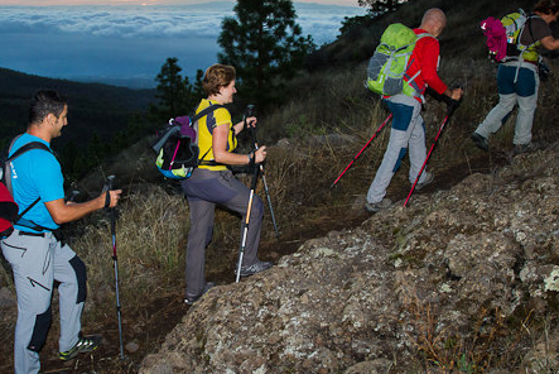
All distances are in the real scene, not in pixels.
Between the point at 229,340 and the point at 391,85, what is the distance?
116 inches

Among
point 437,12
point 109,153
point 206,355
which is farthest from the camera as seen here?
point 109,153

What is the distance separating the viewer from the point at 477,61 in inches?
437

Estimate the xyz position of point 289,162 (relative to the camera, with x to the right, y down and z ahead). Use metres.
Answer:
(0.13, -0.33, 6.72)

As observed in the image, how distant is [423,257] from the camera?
3640 mm

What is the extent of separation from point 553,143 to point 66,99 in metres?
5.47

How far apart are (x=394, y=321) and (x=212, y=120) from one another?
6.10ft

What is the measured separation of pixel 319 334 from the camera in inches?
124

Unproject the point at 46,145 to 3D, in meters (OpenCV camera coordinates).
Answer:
(-1.45, -0.26, 3.14)

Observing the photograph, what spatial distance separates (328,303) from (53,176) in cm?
191

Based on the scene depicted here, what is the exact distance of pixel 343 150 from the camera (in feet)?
22.6

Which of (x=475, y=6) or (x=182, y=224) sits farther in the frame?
(x=475, y=6)

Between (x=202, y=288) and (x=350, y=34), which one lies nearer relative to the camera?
(x=202, y=288)

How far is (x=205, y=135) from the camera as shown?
3.83m

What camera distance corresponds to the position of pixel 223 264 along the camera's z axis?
16.7 feet

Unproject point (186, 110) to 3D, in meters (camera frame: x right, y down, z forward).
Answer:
(-7.66, -6.26, 41.58)

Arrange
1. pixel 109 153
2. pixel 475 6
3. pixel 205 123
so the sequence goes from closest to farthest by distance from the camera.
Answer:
pixel 205 123 < pixel 475 6 < pixel 109 153

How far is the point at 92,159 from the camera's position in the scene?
37.7m

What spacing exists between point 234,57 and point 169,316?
65.7 ft

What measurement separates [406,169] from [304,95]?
13.0m

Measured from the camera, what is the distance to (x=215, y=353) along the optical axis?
3154 mm

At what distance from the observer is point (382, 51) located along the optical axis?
4.96m

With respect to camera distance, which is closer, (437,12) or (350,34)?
(437,12)
